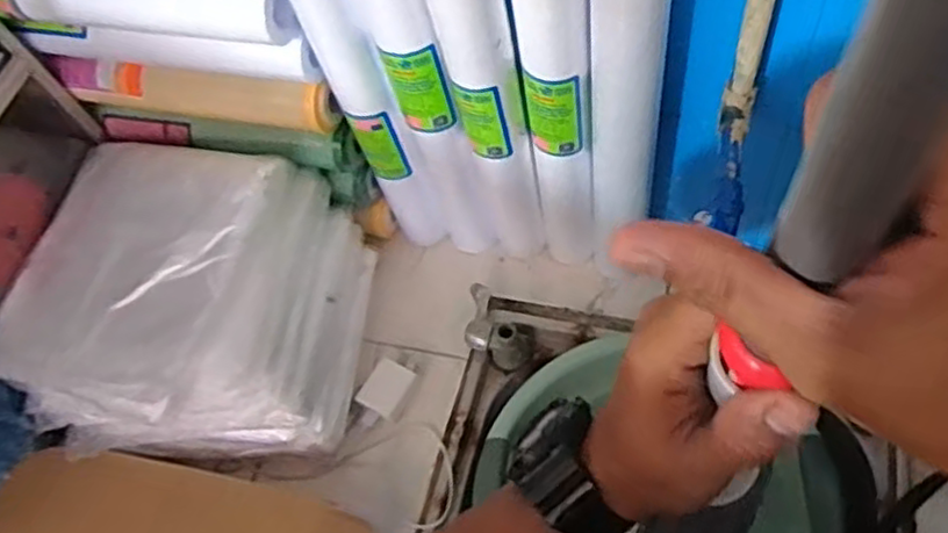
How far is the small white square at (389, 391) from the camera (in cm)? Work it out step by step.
Opposite edges: (400, 363), (371, 412)
Physical size ≈ 6.1 cm
Size in pixels = √((400 − 371)² + (412 − 363)²) = 57 px
Focal length ≈ 780 px
Depth = focal length × physical size ÷ size in pixels = 780 × 6.1 ÷ 57 = 83.5 cm
